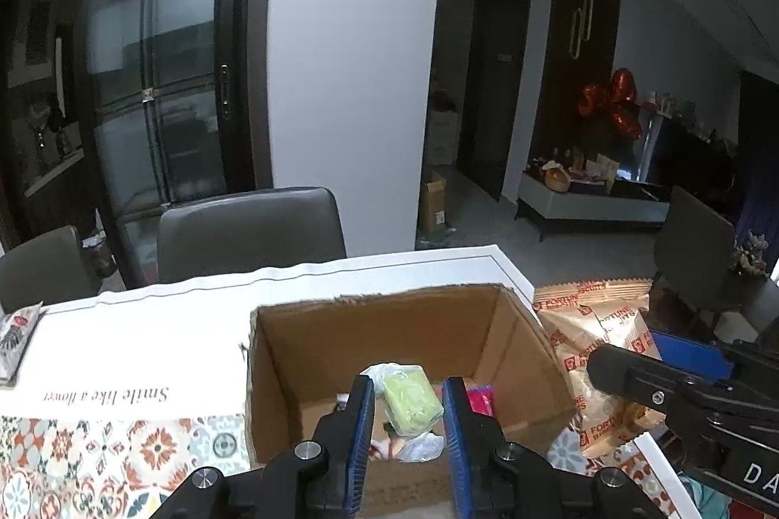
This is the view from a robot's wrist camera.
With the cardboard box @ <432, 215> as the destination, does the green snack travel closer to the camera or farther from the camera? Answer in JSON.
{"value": "farther"}

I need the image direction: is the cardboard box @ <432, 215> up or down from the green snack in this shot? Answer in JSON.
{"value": "up"}

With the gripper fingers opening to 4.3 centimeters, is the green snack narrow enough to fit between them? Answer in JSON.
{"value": true}

